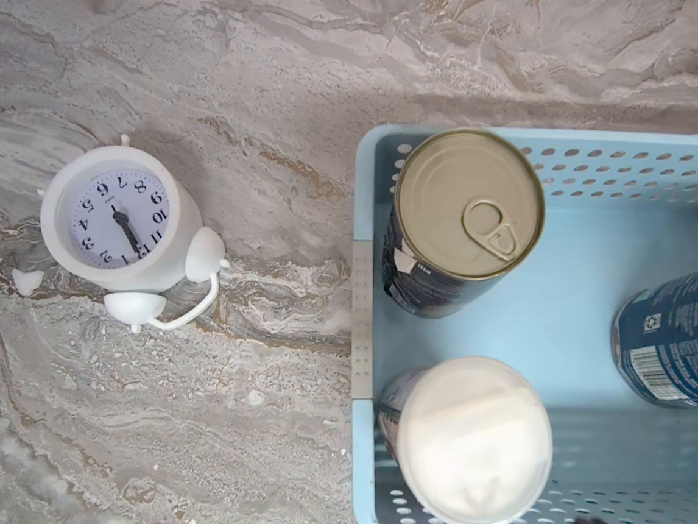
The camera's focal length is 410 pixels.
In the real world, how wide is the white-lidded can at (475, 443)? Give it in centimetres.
Looks like 6.5 centimetres.
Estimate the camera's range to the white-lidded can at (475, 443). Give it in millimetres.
The white-lidded can at (475, 443) sits about 168 millimetres away.
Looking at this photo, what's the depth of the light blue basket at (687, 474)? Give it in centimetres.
It's roughly 29.1 centimetres from the lens.
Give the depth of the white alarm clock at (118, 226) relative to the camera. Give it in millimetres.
I'd say 271 millimetres.
